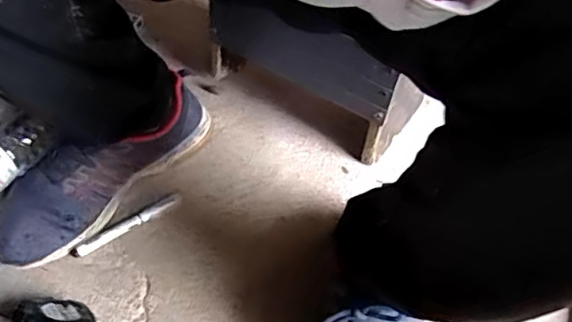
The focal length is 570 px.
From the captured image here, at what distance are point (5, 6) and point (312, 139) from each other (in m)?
0.434

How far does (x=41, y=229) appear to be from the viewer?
23.32 inches

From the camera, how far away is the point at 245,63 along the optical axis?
2.624 ft

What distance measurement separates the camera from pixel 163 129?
630mm

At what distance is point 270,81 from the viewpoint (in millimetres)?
795

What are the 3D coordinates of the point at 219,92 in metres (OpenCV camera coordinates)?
(-0.091, -0.094, 0.775)

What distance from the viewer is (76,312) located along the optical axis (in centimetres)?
53.3

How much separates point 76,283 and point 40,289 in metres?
0.037

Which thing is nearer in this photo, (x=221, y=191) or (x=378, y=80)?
(x=378, y=80)

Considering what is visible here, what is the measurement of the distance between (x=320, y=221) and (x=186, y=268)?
0.534ft

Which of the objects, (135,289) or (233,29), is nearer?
(135,289)

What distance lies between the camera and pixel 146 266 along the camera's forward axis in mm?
616

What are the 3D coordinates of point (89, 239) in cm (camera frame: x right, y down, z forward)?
(-21.5, 8.6, 61.9)

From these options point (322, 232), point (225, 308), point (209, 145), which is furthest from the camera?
point (209, 145)

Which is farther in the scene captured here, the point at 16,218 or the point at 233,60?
the point at 233,60

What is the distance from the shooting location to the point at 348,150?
73.1 centimetres

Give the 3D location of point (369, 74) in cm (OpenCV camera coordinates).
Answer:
(9.1, -9.4, 61.7)

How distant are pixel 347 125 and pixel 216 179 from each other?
0.189 metres

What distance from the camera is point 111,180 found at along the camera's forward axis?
0.620 metres

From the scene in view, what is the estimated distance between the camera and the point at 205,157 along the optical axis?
70.8cm

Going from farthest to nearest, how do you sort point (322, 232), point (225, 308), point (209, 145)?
point (209, 145) > point (322, 232) > point (225, 308)

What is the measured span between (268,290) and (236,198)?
12.3cm

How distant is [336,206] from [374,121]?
0.110 metres
